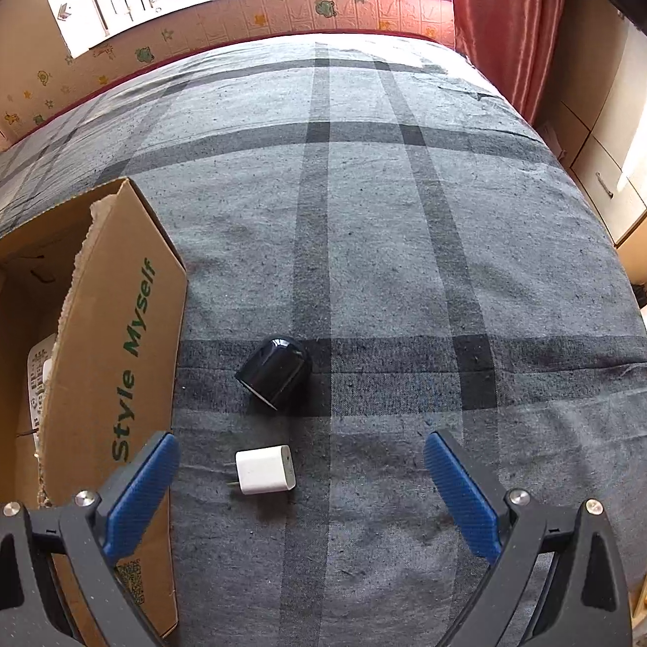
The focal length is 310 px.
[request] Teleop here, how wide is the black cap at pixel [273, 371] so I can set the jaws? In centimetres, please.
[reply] Somewhere near 3.4 centimetres.
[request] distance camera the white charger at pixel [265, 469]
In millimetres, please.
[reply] Estimated at 168 millimetres.
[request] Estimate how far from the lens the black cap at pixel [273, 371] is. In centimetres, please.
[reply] Roughly 18.0 centimetres.
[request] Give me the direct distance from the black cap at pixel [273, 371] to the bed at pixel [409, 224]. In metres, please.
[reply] About 0.175 metres, straight-line.
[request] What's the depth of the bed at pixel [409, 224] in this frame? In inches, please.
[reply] It's roughly 9.5 inches from the lens.
